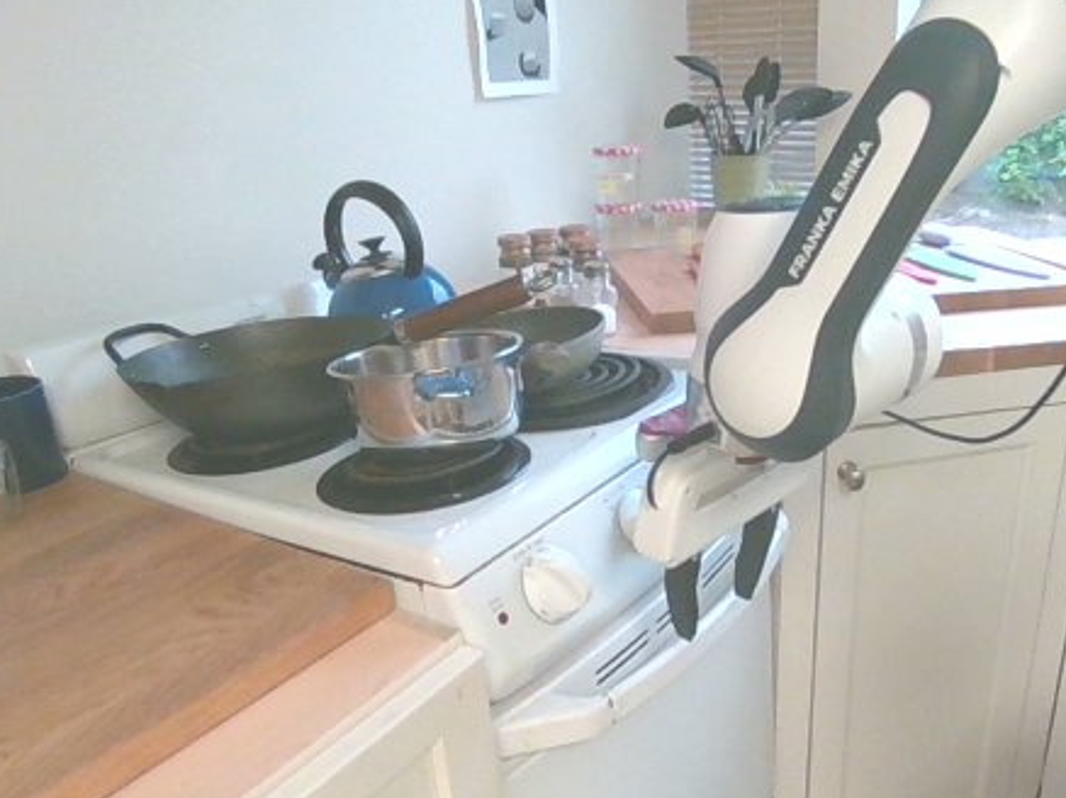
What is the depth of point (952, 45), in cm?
47.0
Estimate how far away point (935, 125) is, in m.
0.478
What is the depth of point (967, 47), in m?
0.469
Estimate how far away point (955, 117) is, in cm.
47.4
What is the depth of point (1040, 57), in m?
0.471
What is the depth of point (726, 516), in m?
0.744
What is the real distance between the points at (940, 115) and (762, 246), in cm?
18.0
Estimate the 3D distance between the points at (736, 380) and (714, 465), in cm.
14.6
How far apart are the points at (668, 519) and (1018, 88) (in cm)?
35.4
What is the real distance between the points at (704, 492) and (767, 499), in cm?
9.7
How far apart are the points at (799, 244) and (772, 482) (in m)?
0.288
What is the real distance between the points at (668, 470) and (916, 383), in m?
0.180
